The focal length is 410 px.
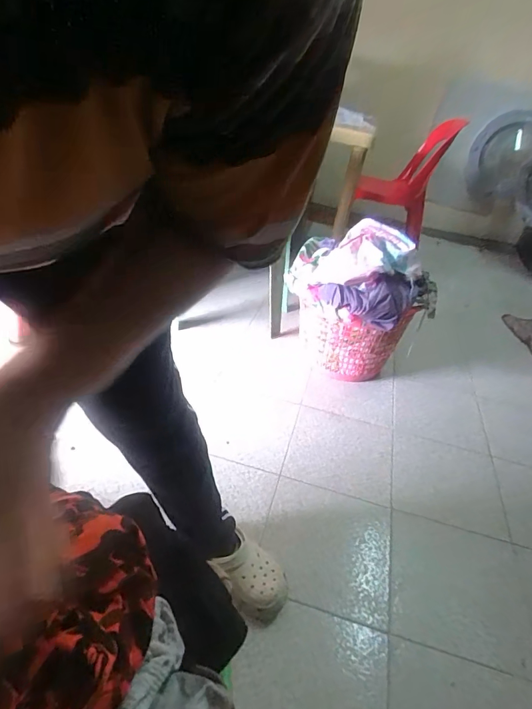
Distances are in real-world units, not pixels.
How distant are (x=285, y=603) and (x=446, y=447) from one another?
70.9 cm

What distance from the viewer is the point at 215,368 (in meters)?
1.686

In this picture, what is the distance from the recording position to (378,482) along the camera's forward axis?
1.128 metres

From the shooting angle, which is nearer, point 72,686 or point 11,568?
point 11,568

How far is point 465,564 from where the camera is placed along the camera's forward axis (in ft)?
3.153

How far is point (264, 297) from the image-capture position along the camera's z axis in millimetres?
1664

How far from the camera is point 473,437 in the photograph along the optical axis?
51.43 inches

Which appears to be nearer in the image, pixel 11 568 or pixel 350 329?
pixel 11 568

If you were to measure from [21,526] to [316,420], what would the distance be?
1.126 meters

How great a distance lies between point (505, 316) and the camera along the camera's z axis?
1.798 meters

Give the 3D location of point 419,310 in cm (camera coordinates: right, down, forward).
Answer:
(46.5, -13.2, 125.2)

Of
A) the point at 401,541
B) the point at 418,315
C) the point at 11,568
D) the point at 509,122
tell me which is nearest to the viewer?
the point at 11,568

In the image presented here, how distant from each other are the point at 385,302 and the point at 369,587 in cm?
70.0

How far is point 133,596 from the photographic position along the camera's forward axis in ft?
1.278

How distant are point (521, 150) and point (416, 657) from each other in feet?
7.659

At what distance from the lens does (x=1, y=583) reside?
203 millimetres

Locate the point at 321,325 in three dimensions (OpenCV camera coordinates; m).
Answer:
(0.179, -0.093, 1.332)

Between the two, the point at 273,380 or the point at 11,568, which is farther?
the point at 273,380

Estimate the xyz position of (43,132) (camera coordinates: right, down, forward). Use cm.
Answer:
(-9.5, -9.5, 17.8)

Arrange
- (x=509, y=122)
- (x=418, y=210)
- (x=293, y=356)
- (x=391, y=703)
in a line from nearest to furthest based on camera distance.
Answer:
(x=391, y=703), (x=293, y=356), (x=418, y=210), (x=509, y=122)

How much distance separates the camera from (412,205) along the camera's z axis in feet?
6.493

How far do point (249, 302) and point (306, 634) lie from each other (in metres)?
1.182

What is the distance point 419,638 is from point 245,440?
24.99 inches
